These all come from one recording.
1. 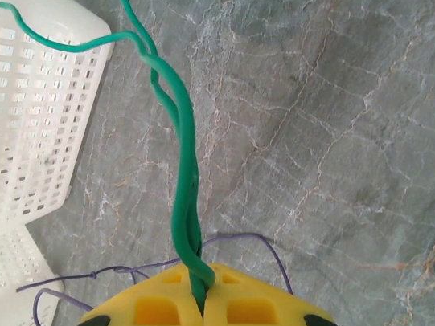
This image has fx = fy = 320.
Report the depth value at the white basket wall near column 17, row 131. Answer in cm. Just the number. 21.6
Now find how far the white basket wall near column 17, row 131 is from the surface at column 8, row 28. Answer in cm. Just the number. 7.3
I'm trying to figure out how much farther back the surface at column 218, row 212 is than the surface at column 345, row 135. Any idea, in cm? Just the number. 5.0
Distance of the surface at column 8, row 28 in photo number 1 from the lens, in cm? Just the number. 17.4
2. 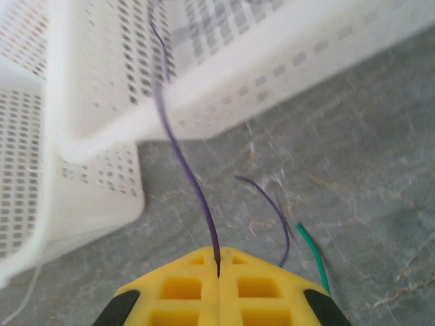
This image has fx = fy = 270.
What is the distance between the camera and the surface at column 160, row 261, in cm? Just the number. 23.0
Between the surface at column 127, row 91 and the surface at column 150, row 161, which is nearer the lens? surface at column 127, row 91
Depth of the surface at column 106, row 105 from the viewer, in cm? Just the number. 17.6
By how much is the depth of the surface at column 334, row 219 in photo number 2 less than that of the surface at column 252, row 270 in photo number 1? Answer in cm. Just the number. 3.1
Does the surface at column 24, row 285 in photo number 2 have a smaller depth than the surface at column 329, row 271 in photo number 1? No
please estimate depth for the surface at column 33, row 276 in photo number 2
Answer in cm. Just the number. 35.2
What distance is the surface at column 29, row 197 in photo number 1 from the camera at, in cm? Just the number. 26.5
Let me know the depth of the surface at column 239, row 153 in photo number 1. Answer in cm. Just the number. 19.1
